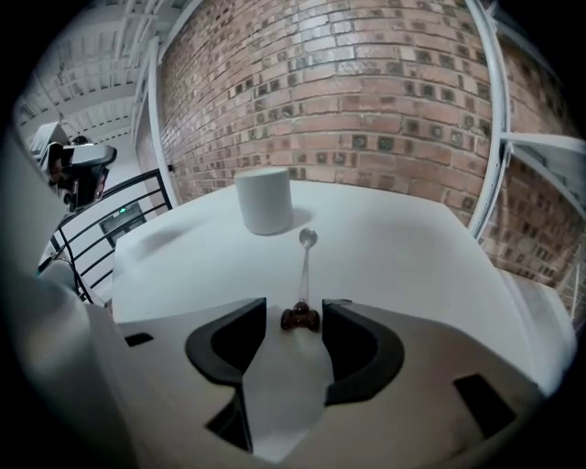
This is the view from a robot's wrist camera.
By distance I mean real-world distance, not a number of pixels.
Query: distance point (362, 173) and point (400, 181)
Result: 12.7 centimetres
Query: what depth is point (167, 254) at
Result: 20.1 centimetres
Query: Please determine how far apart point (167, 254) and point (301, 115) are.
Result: 56.2 centimetres
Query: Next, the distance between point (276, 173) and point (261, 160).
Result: 49.2 centimetres
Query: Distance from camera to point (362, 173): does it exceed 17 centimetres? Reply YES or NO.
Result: YES
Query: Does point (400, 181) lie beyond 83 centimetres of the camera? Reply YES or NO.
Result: NO
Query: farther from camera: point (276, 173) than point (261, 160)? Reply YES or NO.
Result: NO
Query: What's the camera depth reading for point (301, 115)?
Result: 40.3 centimetres
